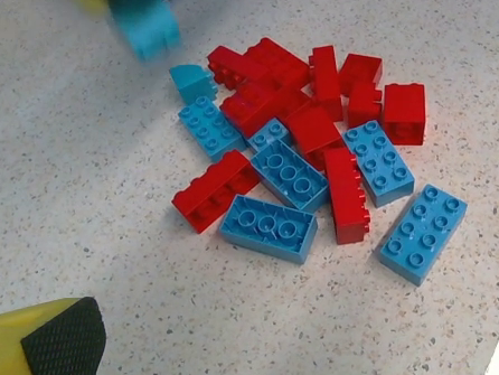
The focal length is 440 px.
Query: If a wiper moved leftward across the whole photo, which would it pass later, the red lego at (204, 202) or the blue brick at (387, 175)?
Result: the red lego
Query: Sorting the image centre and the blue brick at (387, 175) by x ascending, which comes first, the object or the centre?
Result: the centre
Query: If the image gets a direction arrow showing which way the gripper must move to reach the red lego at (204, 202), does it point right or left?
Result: left
